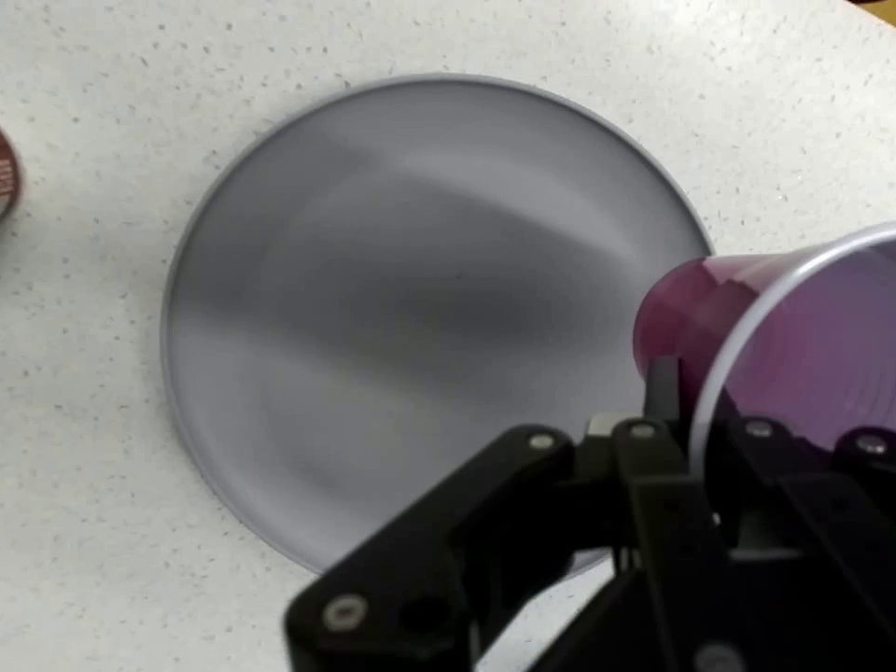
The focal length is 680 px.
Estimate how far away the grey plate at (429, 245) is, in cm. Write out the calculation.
Real size ≈ 25.2 cm
Opposite edges: (173, 413), (656, 165)
Apparent size = sqrt((656 - 173)^2 + (413 - 165)^2) = 543 px
Distance from the camera = focal length * real size / apparent size = 680 * 25.2 / 543 = 31.6 cm
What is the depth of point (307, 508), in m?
0.351
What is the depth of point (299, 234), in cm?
30.7
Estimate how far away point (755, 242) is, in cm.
33.5
